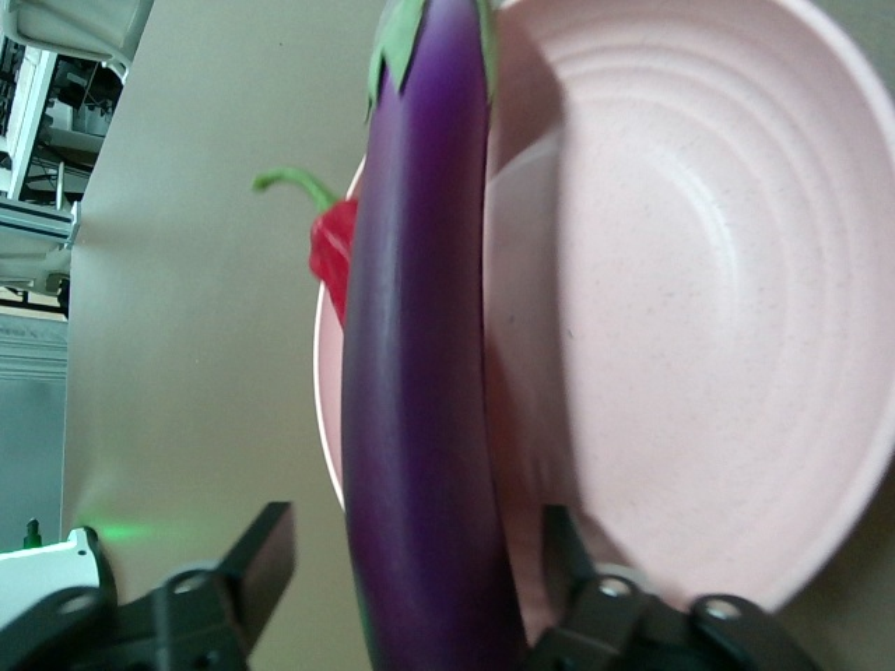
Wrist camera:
- fingertips to the pink plate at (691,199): Right 0.075 m, up 0.102 m, back 0.010 m
- the purple eggplant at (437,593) fingertip range: 0.048 m
